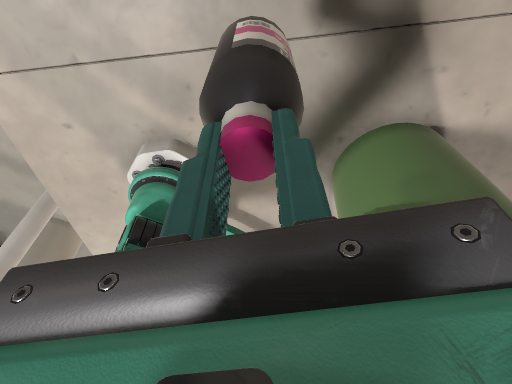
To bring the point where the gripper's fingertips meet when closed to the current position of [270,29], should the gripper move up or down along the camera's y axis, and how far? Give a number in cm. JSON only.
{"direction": "up", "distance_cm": 7.6}

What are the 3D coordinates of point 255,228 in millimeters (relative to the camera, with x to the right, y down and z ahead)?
(-1, 97, 826)

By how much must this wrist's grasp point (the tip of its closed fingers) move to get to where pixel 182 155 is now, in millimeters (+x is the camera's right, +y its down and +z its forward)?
(-145, -45, 473)

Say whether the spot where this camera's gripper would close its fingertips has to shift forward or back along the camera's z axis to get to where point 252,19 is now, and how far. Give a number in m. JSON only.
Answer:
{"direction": "forward", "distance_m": 0.062}

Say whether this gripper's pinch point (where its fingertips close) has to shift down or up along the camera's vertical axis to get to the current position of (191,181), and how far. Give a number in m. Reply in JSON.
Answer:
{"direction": "down", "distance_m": 0.024}

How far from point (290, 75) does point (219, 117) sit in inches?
1.62

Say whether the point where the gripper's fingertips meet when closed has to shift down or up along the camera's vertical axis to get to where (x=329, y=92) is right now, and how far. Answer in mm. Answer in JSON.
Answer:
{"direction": "up", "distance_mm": 159}

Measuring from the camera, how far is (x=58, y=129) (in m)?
0.636

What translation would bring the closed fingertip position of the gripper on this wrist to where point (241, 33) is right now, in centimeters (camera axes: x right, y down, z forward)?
(-0.6, -6.6, 3.4)

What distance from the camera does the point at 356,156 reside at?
2.015 feet

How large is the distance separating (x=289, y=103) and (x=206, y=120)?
0.044 metres

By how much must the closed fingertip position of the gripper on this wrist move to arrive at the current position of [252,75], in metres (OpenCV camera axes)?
(0.001, -0.027, -0.005)

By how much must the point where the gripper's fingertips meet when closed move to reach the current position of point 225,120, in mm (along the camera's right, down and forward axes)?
(-11, -4, -13)

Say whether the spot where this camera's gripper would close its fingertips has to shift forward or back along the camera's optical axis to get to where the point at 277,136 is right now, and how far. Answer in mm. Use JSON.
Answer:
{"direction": "back", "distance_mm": 27}

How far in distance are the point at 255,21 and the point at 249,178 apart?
4.93 inches

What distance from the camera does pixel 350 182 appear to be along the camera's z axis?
0.590 metres

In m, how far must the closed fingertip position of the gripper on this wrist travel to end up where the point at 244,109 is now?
0.017

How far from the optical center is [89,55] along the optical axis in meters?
0.542

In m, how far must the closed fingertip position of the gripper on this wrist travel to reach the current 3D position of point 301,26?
0.444

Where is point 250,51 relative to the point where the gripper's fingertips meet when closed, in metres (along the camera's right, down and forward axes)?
(0.000, -0.042, 0.005)
